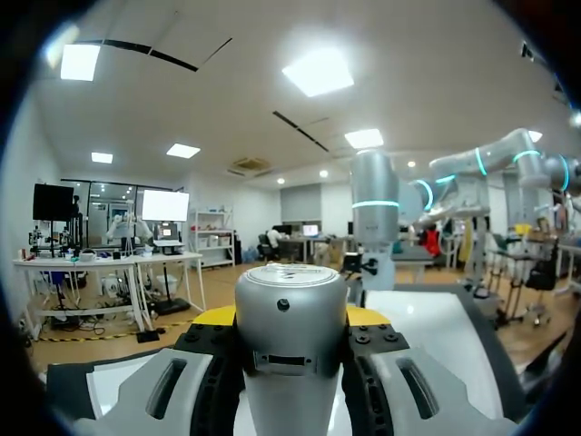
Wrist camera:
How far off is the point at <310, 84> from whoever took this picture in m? 1.69 meters.
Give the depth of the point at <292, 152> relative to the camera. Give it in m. 3.83 meters.
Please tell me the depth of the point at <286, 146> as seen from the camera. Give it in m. 3.56 meters.
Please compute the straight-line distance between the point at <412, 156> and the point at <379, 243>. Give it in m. 4.17 meters.
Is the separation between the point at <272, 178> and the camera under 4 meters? No.
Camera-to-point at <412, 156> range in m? 3.42 meters.
